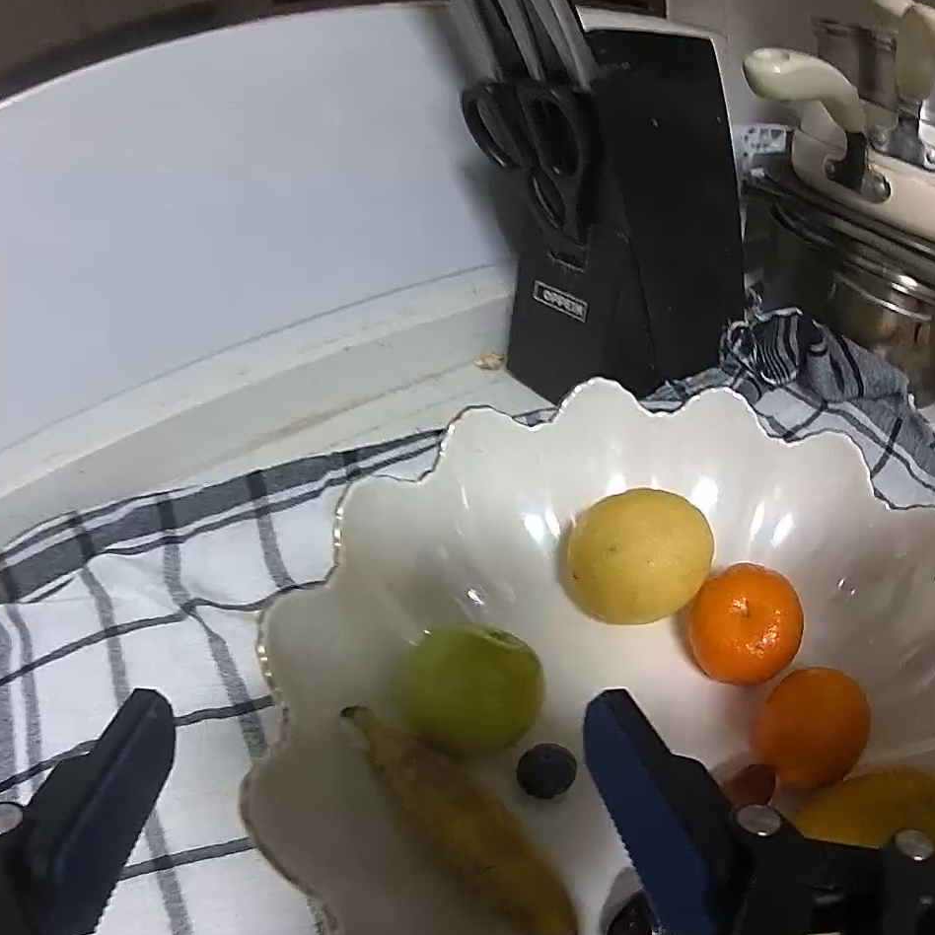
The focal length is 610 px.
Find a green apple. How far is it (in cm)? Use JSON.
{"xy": [470, 689], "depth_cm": 19.4}
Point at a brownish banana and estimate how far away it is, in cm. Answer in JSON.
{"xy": [466, 832], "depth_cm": 16.7}
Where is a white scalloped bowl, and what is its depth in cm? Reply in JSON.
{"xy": [822, 498], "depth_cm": 22.1}
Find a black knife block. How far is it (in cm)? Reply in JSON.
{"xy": [623, 211], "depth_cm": 25.3}
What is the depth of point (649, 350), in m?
0.322
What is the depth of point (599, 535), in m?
0.218
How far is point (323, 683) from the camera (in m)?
0.197
